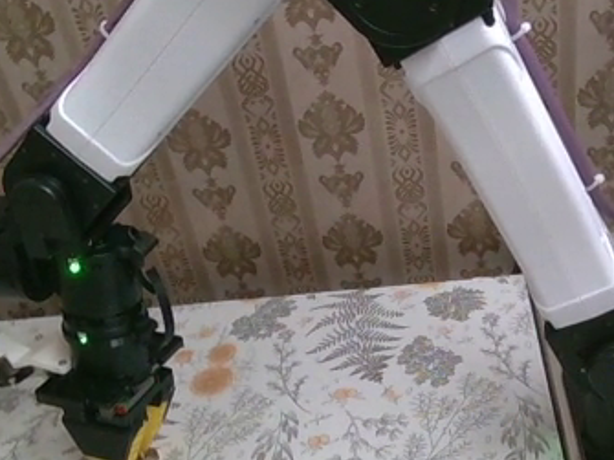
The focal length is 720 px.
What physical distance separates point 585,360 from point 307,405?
267 millimetres

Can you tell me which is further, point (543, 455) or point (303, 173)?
point (303, 173)

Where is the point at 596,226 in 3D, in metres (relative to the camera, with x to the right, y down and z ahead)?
(0.167, -0.003, 0.399)

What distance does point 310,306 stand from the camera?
751 mm

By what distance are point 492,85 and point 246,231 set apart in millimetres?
495

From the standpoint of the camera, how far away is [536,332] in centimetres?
63.9

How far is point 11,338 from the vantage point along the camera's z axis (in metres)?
0.58

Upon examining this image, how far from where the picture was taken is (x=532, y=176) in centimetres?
38.5

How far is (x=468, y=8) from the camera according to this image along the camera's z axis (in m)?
0.34

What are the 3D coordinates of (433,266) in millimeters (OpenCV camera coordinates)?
(146, 42, 812)

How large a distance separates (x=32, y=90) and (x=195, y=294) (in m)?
0.28

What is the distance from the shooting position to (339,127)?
747mm

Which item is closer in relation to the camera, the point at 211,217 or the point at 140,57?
the point at 140,57

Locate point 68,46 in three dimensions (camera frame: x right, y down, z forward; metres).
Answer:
(-0.229, -0.176, 0.750)

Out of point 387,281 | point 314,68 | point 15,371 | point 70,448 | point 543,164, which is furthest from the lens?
point 387,281

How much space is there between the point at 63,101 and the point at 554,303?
1.003ft

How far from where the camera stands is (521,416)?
55.1cm

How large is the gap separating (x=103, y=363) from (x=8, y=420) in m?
0.23

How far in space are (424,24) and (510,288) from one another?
1.380 feet

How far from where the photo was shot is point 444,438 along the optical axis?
1.802 ft

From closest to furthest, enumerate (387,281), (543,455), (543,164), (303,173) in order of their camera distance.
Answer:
1. (543,164)
2. (543,455)
3. (303,173)
4. (387,281)

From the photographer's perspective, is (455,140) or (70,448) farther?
(70,448)

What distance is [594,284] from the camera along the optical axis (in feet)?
1.34
